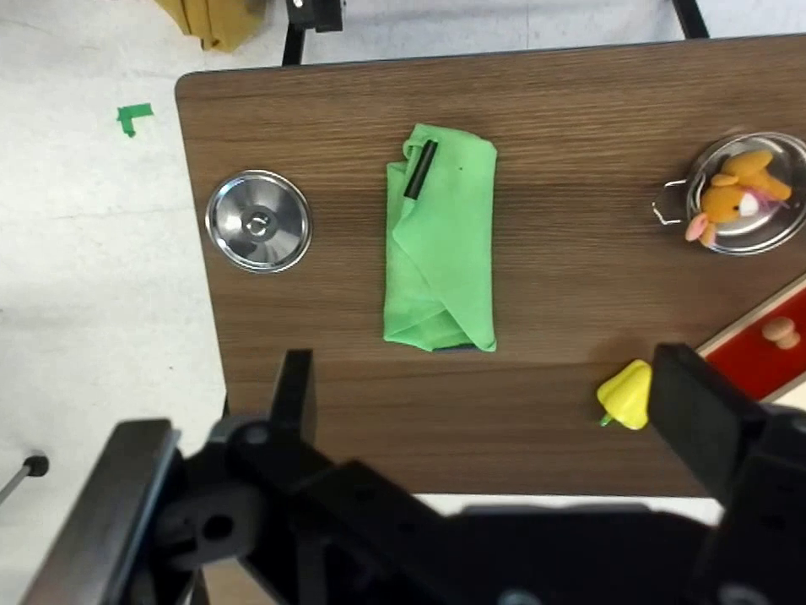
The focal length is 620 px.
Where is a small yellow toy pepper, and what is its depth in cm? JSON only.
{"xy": [625, 394], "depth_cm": 63.1}
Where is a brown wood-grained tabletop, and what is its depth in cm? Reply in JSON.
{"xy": [549, 418], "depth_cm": 67.9}
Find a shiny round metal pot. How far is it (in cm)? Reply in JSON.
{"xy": [803, 179], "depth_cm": 53.1}
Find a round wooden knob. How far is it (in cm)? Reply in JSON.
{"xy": [780, 332], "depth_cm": 57.3}
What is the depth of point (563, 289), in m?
0.605
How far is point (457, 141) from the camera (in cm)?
53.6
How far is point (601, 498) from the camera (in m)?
0.718
